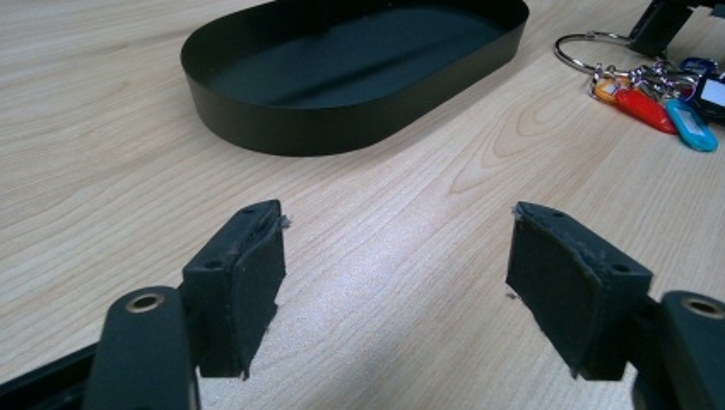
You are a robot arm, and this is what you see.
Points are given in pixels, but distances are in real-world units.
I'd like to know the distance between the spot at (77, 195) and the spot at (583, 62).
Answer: 370 mm
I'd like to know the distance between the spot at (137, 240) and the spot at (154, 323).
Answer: 124 mm
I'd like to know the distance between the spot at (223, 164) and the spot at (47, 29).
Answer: 257 mm
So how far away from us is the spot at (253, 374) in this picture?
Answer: 127 mm
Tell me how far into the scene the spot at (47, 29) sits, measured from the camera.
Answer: 314 mm
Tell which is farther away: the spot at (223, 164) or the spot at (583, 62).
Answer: the spot at (583, 62)
